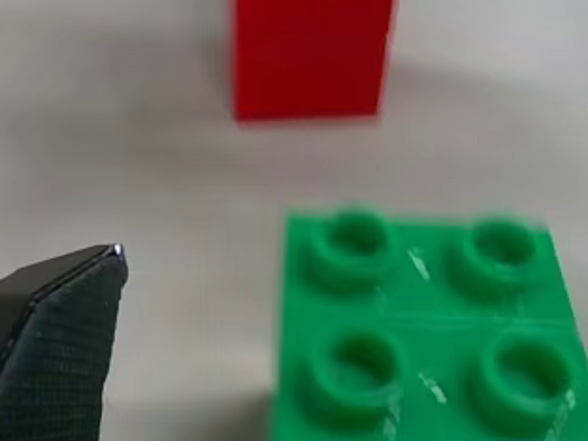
farther from camera: the point at (4, 392) or the point at (298, 289)?
Answer: The point at (298, 289)
How far do you reckon the point at (298, 289) is from the point at (490, 379)? Use cm.
Answer: Around 2.6 centimeters
How far does the point at (389, 253) lie from the point of view of this shot? Use cm.
Answer: Around 9.2 centimeters
